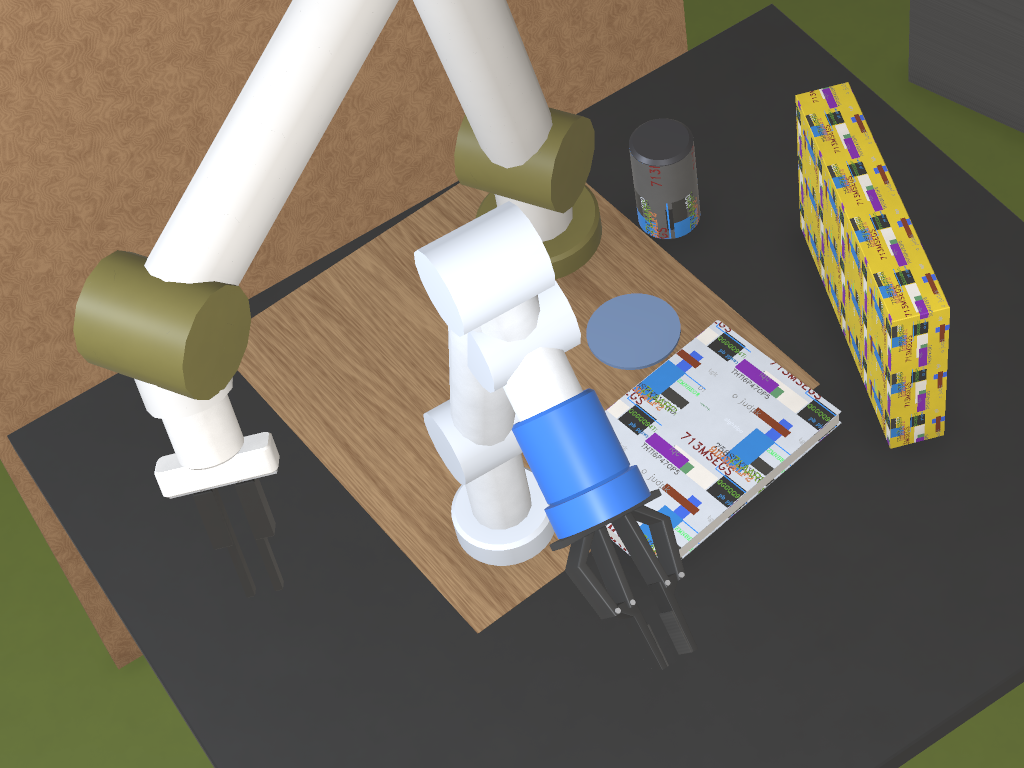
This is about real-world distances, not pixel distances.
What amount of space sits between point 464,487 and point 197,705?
0.324 m

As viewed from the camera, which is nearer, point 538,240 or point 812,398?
point 538,240

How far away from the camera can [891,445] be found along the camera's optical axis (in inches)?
80.61

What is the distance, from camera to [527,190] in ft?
6.994

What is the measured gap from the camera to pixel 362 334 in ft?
7.301

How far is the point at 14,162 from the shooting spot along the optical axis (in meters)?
2.254

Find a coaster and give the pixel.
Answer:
[633,331]

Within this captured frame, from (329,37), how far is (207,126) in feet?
2.132

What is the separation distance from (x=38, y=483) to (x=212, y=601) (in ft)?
0.818

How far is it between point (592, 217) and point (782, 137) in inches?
9.57

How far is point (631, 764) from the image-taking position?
1.887 meters

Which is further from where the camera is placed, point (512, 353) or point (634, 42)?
point (634, 42)

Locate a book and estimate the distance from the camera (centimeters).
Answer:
[715,431], 206.8 centimeters

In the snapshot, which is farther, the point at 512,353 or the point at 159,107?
the point at 159,107

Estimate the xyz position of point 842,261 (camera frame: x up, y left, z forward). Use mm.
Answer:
(118, -319, 2055)

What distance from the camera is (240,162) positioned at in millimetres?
1752

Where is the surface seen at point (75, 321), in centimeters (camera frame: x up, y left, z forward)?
(5.2, 36.2, 176.7)

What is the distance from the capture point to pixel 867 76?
11.231ft

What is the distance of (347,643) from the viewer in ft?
6.565
